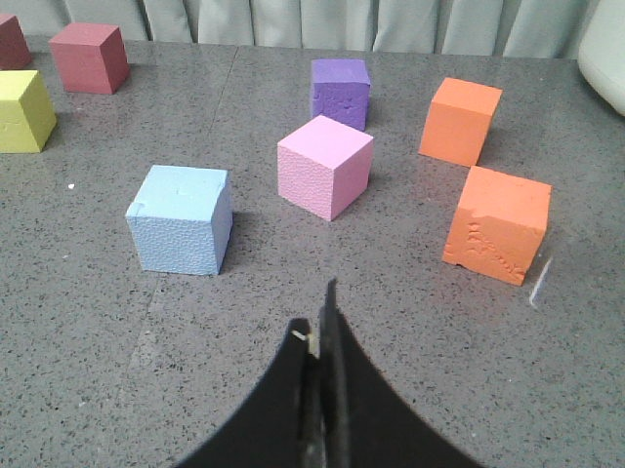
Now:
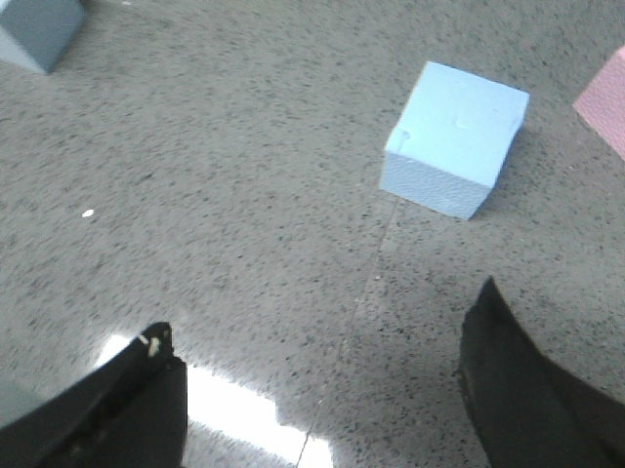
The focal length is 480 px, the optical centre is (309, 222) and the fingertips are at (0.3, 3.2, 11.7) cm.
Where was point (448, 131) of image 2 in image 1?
[173, 197]
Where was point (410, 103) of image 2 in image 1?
[142, 187]
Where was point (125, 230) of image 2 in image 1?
out of view
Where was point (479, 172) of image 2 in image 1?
[199, 214]
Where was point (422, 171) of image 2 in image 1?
[160, 227]
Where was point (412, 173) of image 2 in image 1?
[155, 232]
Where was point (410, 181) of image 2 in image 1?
[158, 244]
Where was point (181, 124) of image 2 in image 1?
out of view
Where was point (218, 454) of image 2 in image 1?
out of view
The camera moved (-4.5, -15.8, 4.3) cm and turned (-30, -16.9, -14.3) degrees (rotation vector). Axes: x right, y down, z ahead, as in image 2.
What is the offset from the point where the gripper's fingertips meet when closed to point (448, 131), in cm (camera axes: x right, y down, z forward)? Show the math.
Same point in image 1: (173, 197)
Lens distortion: small
With the camera's turn undone = (173, 197) rotated by (30, 16.9, 14.3) degrees = (355, -104)
Disparity in y = -104 - 131 = -235 px
Pixels from centre = -104 - 222 = -326 px
Depth = (focal length * move down - pixels from centre * move ahead) / disparity = (480 * (-15.8) - (-326) * 4.3) / (-235) = (-7584 - (-1401.8)) / (-235) = -6182.2 / (-235) = 26.3 cm
Right of the camera = (x - centre x) * depth / focal length = (448 - 309) * 26.3 / 480 = 7.6 cm
Down from the camera = (y - centre y) * depth / focal length = (131 - 222) * 26.3 / 480 = -5.0 cm
From the fingertips = (right, down, depth) - fingertips = (7.6, -5.0, 26.3) - (0.3, 3.2, 11.7) = (7.3, -8.2, 14.6) cm
Between the fingers? no
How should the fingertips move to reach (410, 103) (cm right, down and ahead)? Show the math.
Same point in image 1: (142, 187)
Lens distortion: small
With the camera's turn undone = (142, 187) rotated by (30, 16.9, 14.3) degrees = (324, -123)
Disparity in y = -123 - 103 = -226 px
Pixels from centre = -123 - 222 = -345 px
Depth = (focal length * move down - pixels from centre * move ahead) / disparity = (480 * (-15.8) - (-345) * 4.3) / (-226) = (-7584 - (-1483.5)) / (-226) = -6100.5 / (-226) = 27.0 cm
Right of the camera = (x - centre x) * depth / focal length = (410 - 309) * 27.0 / 480 = 5.7 cm
Down from the camera = (y - centre y) * depth / focal length = (103 - 222) * 27.0 / 480 = -6.7 cm
From the fingertips = (right, down, depth) - fingertips = (5.7, -6.7, 27.0) - (0.3, 3.2, 11.7) = (5.4, -9.9, 15.3) cm
Between the fingers? no
